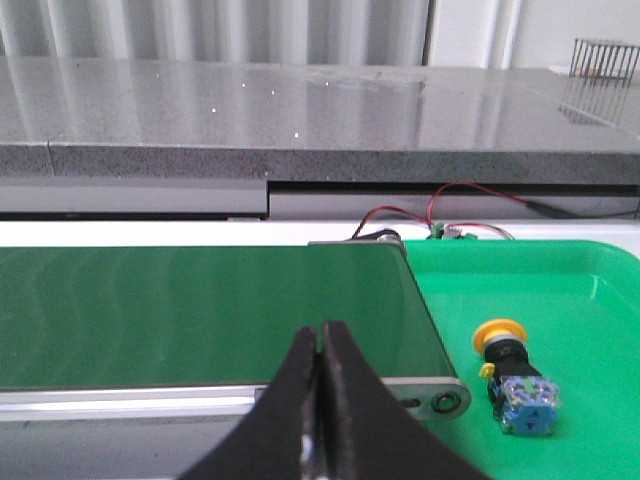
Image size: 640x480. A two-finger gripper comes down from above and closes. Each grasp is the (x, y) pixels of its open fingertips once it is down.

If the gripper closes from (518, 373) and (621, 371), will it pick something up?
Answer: No

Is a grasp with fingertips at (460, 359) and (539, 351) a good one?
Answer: Yes

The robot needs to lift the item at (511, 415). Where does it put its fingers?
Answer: [[454, 395], [568, 397]]

